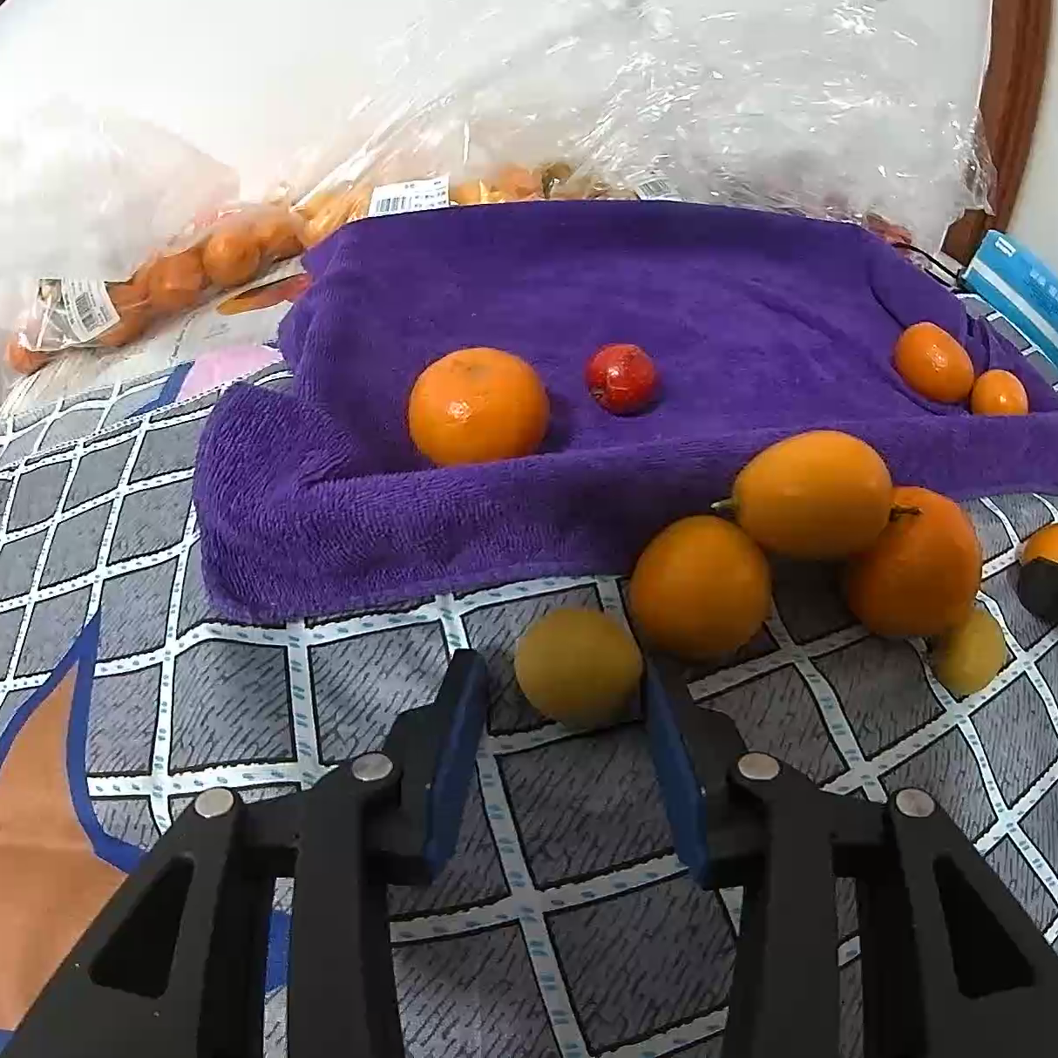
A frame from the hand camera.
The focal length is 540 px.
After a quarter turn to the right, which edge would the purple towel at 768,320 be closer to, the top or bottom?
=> bottom
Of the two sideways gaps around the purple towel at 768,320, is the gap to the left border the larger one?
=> yes
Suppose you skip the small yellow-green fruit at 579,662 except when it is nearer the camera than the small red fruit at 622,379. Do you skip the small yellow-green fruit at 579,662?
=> no
